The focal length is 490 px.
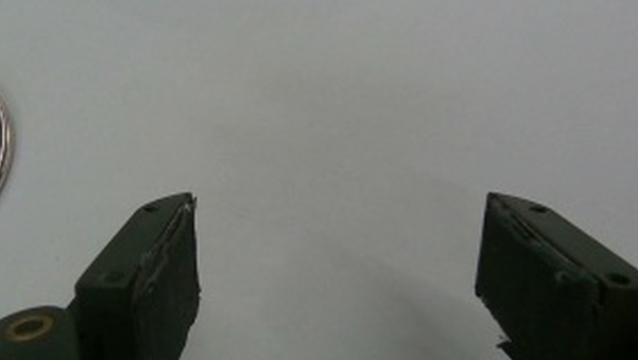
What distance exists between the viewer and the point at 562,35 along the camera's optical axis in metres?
0.173

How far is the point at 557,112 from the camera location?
0.157m

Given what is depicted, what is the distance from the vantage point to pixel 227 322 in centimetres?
12.4

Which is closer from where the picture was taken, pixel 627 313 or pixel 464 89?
pixel 627 313

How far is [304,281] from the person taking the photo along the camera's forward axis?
5.10 inches

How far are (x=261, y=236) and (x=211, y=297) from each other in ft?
0.070

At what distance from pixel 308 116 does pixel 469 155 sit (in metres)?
0.050

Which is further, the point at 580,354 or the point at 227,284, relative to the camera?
the point at 227,284

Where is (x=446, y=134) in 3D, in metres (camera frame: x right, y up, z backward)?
(0.039, 0.014, -0.153)

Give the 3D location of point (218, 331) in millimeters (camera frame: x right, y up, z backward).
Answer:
(-26, -39, -123)

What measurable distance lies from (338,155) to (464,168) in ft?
0.123

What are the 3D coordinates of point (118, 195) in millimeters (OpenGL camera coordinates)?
(-59, -5, -143)

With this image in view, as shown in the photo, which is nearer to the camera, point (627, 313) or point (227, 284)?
point (627, 313)

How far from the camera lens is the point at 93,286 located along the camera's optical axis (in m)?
0.062

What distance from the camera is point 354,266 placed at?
13.2 centimetres

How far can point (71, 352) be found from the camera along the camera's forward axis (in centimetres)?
5.7

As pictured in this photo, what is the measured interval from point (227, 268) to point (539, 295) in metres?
0.081

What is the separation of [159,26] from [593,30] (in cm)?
15.2

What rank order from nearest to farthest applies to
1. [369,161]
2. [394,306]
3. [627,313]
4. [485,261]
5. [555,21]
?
[627,313] < [485,261] < [394,306] < [369,161] < [555,21]

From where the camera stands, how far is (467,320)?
4.90 inches

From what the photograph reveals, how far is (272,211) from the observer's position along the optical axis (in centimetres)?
14.0

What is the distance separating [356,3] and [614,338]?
0.146 m

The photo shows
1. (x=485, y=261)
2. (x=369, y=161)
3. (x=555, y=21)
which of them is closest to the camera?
(x=485, y=261)
